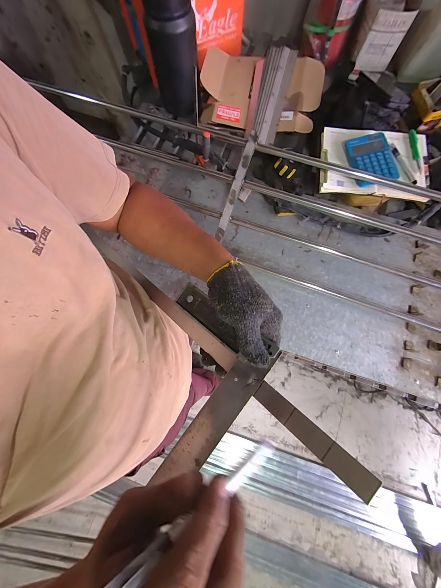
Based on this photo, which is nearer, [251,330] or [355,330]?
[251,330]

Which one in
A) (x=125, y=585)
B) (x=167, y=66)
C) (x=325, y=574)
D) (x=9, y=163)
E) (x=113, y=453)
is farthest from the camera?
(x=325, y=574)

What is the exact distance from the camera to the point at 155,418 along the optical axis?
308 mm

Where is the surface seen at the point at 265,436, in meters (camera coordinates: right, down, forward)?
(0.275, 0.874, 1.273)

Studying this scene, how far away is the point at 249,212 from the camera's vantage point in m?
0.631

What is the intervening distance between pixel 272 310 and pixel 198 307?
0.124 meters

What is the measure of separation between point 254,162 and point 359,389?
1.422 meters

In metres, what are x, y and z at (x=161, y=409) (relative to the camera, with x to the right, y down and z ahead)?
(-0.091, 0.178, 0.319)

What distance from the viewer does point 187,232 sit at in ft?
0.992

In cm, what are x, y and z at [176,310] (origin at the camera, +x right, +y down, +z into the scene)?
(-7.7, 2.9, 36.2)

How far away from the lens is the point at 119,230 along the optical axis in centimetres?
35.6

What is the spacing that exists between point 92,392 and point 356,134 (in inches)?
32.32

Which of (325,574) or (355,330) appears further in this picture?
(325,574)

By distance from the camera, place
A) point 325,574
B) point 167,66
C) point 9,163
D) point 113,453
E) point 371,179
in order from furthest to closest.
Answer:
1. point 325,574
2. point 167,66
3. point 371,179
4. point 113,453
5. point 9,163

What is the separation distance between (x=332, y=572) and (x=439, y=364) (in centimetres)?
140.4

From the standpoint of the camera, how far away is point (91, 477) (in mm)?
259

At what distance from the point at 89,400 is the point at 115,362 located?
0.047m

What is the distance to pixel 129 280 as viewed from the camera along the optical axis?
1.266 ft

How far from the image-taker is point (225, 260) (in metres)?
0.278

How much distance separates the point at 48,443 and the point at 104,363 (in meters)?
0.084

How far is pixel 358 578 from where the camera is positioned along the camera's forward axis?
3.557 ft

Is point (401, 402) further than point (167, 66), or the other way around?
point (401, 402)

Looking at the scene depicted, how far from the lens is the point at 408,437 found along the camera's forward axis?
47.75 inches
